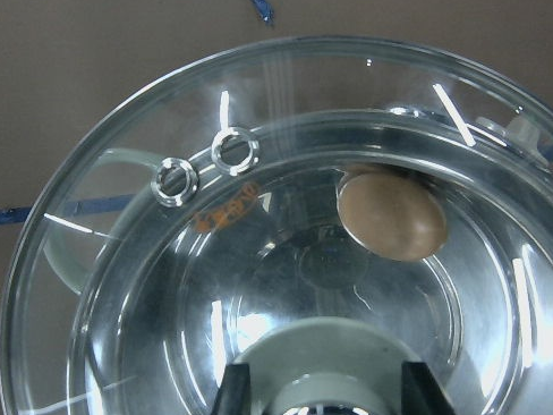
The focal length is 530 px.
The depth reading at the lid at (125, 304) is 228 mm.
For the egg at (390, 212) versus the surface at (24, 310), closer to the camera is the surface at (24, 310).
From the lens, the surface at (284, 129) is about 202 mm away.
